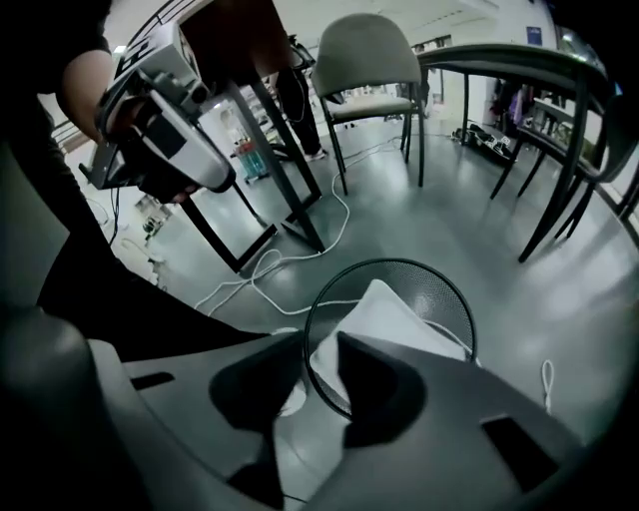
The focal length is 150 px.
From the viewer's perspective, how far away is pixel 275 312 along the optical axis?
537mm

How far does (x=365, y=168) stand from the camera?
0.98 metres

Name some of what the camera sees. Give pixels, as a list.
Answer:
- chair [368,51]

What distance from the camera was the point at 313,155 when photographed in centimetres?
138.8

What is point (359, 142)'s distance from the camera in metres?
1.39

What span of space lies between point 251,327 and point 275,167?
563 millimetres

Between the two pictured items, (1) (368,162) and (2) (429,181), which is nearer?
(2) (429,181)

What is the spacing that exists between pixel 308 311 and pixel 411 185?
843mm

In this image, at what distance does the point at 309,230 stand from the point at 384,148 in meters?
1.23

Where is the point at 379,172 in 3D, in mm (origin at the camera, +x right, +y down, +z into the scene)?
(400, -575, 891)

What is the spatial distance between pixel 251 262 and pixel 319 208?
1.554ft

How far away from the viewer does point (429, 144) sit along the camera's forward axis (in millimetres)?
1006

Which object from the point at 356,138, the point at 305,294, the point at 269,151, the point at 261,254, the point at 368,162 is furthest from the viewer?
the point at 356,138

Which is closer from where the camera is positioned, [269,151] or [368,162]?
[269,151]

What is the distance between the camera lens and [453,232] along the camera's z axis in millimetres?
489

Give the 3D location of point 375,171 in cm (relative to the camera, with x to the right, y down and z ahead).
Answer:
(38.1, -59.2, 91.1)

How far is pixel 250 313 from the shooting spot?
0.56 m

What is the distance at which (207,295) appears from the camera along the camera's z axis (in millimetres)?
706
